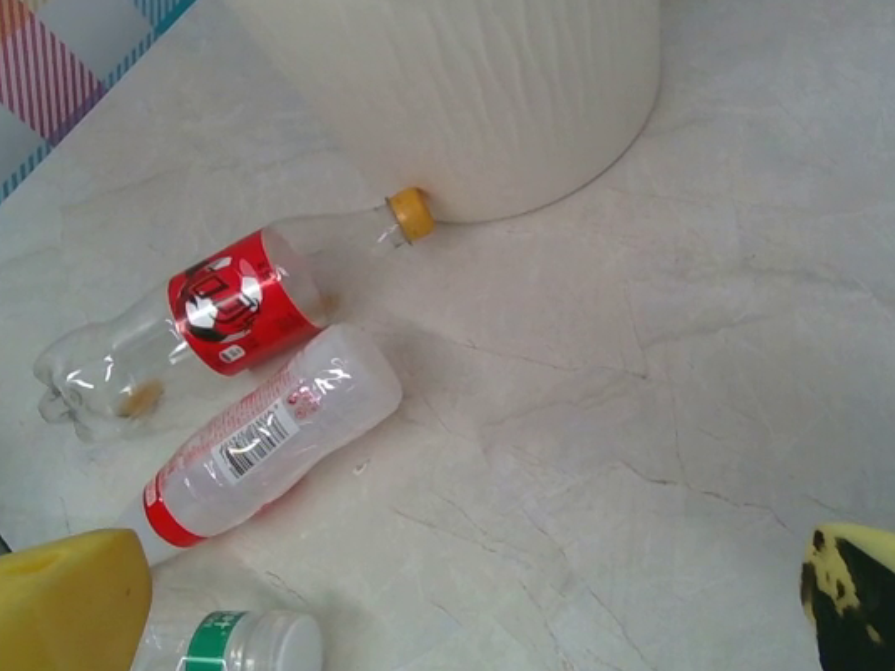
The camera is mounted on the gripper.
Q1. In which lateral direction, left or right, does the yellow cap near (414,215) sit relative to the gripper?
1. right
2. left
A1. 2

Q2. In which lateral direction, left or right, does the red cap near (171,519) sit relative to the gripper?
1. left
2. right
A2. 1

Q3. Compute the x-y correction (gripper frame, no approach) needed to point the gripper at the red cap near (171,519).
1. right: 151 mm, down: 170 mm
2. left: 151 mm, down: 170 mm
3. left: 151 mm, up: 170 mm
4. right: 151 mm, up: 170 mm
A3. 2

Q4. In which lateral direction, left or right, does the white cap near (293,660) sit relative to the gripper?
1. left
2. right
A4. 1

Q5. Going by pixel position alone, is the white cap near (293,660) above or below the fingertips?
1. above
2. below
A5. 2

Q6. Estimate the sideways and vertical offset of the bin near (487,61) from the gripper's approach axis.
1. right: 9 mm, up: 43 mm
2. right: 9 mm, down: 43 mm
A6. 1

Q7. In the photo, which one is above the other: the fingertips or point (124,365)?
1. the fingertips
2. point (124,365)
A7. 2

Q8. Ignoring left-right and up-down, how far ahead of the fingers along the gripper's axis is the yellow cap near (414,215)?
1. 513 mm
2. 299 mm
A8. 2

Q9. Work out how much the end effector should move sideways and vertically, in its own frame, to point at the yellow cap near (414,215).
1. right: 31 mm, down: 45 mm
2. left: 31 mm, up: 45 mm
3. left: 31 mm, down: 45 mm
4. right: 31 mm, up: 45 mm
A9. 3

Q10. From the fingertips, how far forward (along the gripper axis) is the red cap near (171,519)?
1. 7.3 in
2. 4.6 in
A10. 1

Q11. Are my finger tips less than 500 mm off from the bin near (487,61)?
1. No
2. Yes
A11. 2

